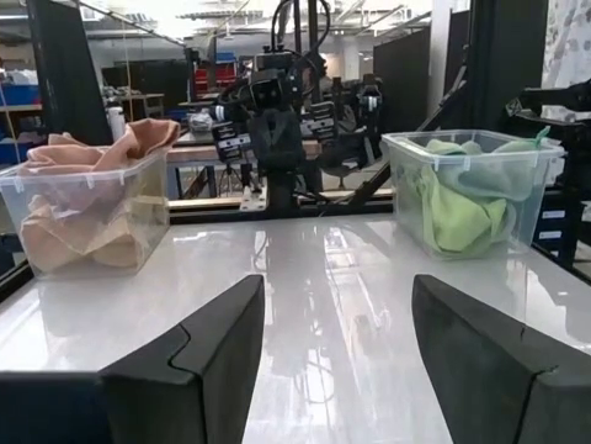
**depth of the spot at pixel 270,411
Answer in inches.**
13 in

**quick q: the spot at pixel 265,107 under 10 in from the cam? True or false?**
false

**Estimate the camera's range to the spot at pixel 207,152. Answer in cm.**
178 cm

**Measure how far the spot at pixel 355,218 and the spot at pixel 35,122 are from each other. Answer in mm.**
5361 mm

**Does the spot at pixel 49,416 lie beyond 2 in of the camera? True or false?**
false

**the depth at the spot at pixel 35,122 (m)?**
4.85 m

